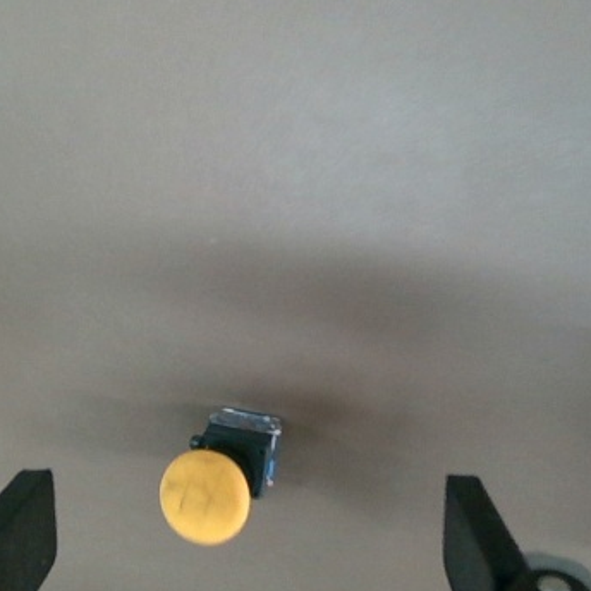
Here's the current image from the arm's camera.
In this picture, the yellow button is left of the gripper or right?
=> left
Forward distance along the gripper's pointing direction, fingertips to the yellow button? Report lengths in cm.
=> 10.2 cm
